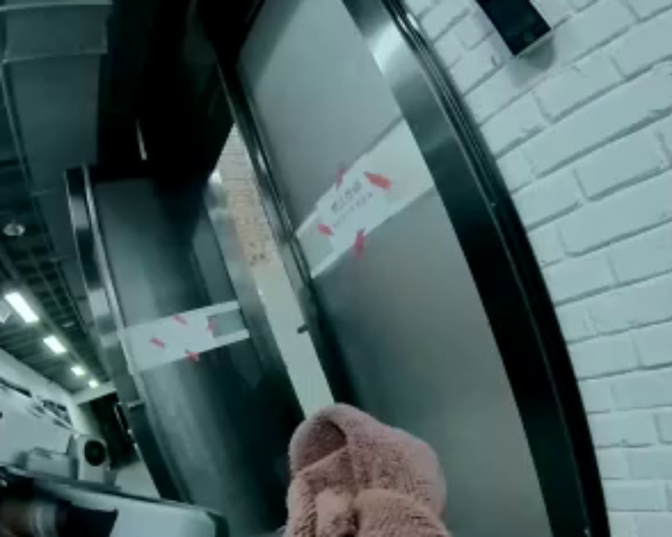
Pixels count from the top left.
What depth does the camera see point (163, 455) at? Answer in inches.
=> 60.0 inches
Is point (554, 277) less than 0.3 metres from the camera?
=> no
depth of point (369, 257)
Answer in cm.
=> 109.1 centimetres
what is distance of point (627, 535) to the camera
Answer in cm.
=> 35.7 centimetres
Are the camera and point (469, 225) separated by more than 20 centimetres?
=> yes
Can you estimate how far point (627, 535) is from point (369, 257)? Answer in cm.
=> 96.6 centimetres
